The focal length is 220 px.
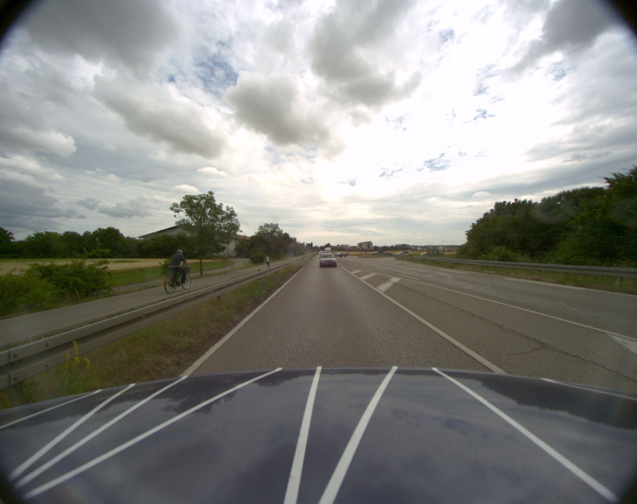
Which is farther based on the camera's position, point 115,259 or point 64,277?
point 115,259

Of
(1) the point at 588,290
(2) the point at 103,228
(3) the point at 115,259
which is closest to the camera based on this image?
(1) the point at 588,290

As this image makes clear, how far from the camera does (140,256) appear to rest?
5223 centimetres

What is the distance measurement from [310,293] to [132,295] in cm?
798

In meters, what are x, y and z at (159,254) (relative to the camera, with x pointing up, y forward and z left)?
(-0.01, 53.73, 38.48)

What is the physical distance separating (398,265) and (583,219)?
1296 centimetres

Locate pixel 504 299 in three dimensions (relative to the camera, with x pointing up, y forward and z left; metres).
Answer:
(-1.43, 7.08, -5.85)

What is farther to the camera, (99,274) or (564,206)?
(564,206)

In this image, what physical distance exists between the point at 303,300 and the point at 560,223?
1153 inches

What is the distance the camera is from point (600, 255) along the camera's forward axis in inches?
520

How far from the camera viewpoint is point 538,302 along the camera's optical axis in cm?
660

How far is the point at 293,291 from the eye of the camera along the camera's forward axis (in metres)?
9.50

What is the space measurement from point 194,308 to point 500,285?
11.5 metres

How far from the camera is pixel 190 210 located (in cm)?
1616

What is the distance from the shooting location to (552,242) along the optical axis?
891 inches

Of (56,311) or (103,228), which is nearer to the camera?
(56,311)

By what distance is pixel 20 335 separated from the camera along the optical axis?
5034 millimetres

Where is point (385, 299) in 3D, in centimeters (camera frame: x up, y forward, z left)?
(-151, 755, -222)

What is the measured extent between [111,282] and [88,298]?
1113mm

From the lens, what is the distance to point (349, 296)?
27.3ft

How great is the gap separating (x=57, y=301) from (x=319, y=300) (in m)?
10.1

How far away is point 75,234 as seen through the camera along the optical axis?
179 ft

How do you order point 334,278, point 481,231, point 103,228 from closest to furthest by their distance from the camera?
1. point 334,278
2. point 481,231
3. point 103,228
